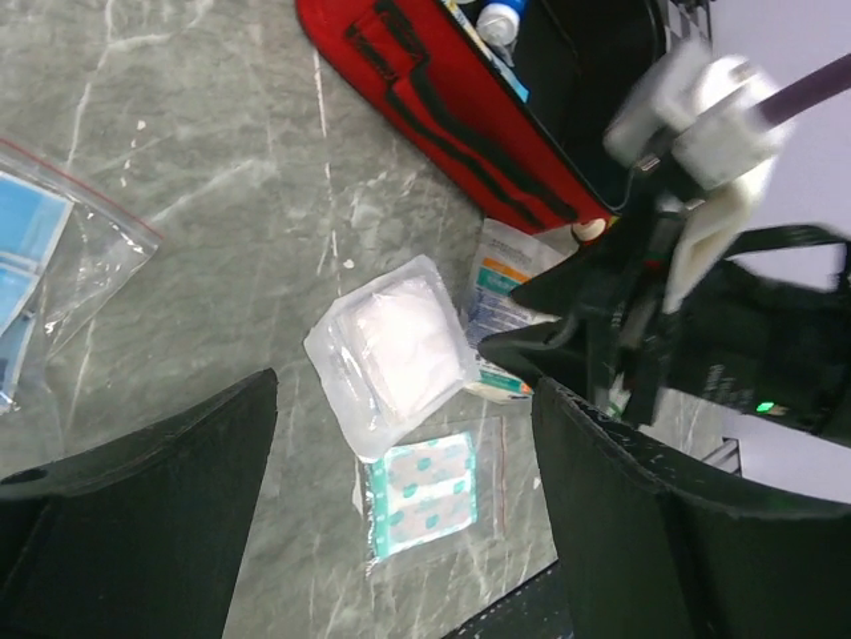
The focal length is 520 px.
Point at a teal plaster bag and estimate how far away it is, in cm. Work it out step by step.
Pixel: (423, 490)
Edge pixels: (426, 440), (444, 555)
Apparent size = sqrt((444 - 426)^2 + (555 - 440)^2) = 116 px
True size: about 8.3 cm
Depth = focal length * true size / apparent size = 520 * 8.3 / 116 = 37.2 cm
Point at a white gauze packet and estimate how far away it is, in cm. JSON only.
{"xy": [391, 353], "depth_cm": 32.7}
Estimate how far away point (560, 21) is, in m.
0.464
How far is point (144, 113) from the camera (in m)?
0.243
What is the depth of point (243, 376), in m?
0.270
